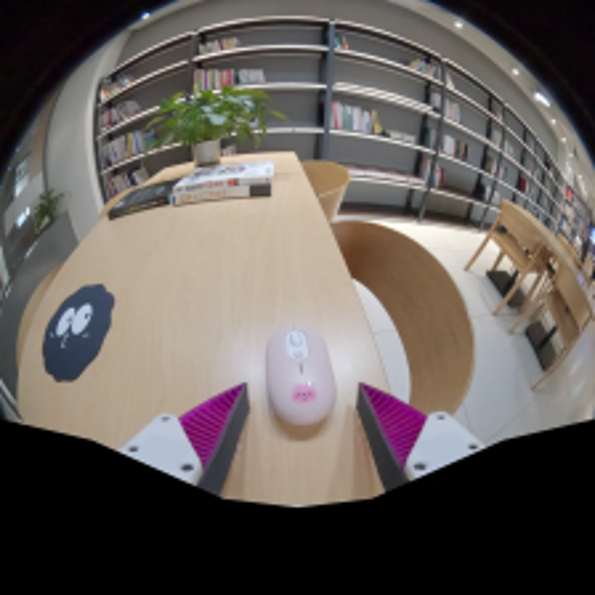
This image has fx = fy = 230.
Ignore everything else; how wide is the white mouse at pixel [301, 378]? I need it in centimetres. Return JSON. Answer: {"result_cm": 5.5}
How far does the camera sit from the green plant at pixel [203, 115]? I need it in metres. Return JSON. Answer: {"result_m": 0.475}
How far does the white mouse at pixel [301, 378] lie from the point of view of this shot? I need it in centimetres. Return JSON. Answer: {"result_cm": 18.0}
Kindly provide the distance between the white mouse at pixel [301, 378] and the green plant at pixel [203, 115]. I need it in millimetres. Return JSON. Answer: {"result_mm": 723}
